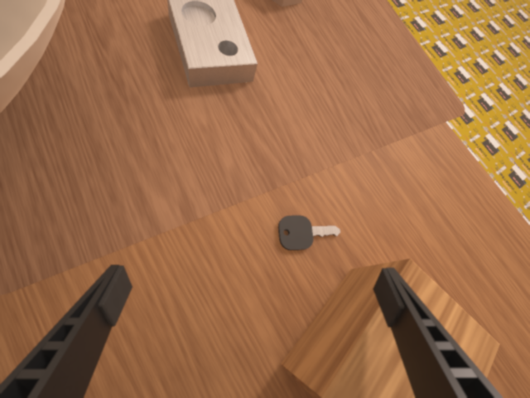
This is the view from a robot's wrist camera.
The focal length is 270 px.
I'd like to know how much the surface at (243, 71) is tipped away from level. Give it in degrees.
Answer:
90°
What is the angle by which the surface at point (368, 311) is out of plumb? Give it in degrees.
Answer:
0°
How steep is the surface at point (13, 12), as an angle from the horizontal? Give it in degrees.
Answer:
46°
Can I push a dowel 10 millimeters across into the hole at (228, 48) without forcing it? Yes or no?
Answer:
yes
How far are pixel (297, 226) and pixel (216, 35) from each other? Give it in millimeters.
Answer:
145 millimeters
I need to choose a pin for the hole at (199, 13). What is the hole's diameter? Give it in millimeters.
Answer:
24 millimeters
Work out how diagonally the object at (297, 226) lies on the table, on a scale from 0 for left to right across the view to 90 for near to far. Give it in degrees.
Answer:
5°
